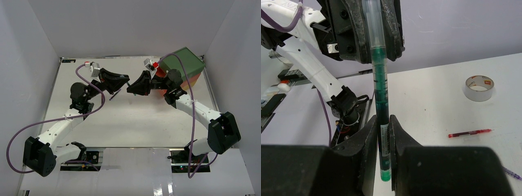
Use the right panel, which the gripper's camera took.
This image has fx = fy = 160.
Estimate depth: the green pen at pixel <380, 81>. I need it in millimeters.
Estimated at 105 mm.
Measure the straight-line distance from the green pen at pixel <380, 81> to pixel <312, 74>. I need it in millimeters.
About 400 mm, straight-line.
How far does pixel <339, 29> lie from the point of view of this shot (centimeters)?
It's about 15.1 cm away.
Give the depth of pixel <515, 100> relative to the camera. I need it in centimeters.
49.3 cm or so.
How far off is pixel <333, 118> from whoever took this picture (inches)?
Roughly 25.2 in from the viewpoint.
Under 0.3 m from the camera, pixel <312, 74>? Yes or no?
no
